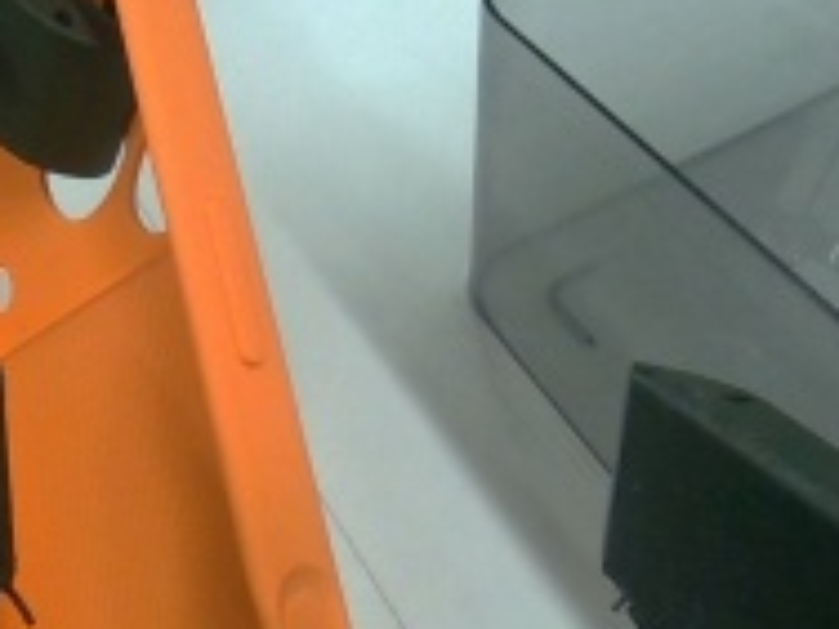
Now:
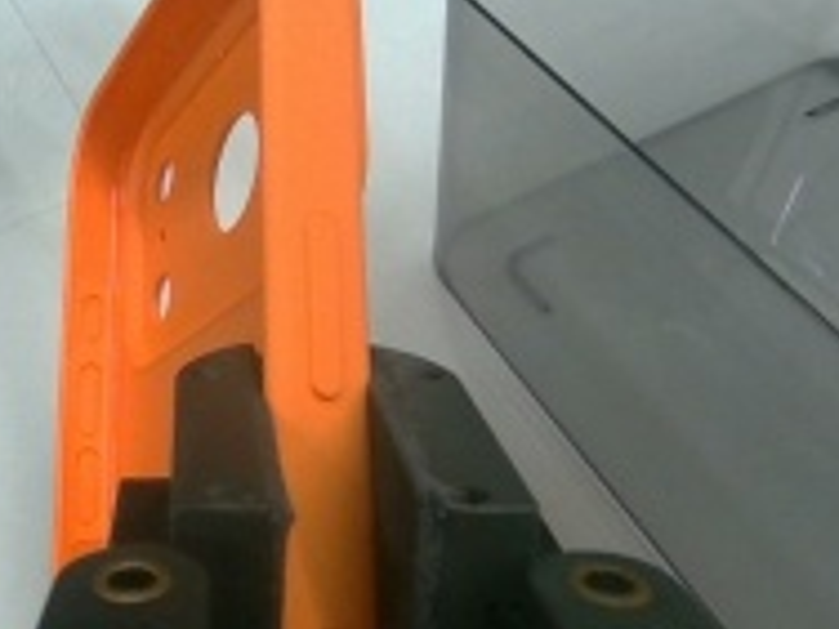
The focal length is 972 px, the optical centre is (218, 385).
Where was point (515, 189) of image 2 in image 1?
[554, 220]
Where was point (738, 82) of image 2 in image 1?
[791, 95]
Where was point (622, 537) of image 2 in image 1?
hidden
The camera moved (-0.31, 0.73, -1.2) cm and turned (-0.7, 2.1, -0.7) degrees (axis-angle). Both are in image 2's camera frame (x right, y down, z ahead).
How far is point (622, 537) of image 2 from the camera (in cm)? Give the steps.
Same point in image 1: hidden, so can't triangulate
Depth ~ 23.4 cm
